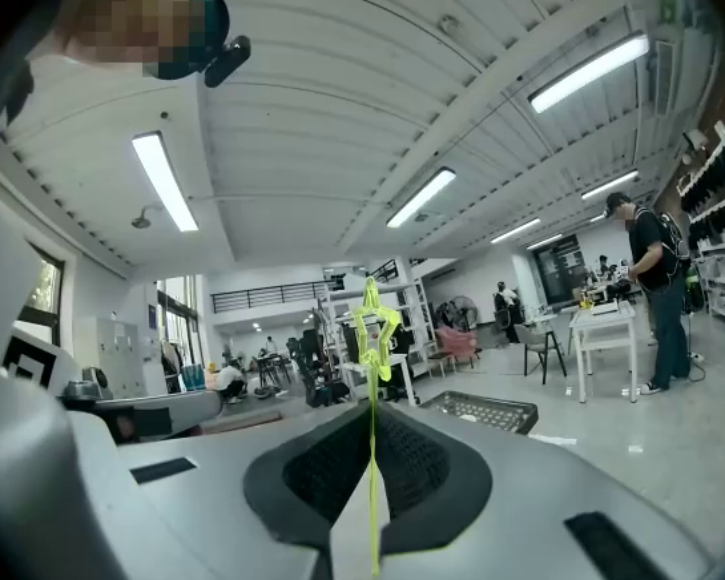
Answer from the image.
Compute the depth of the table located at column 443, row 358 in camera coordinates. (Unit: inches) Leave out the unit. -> 117
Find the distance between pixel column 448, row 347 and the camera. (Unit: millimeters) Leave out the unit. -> 3462
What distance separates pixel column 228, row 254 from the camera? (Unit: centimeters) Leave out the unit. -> 275
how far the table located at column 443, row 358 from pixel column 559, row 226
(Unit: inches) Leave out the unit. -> 200
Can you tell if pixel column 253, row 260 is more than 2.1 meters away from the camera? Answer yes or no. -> yes
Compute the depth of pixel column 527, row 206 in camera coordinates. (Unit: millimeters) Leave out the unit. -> 3240
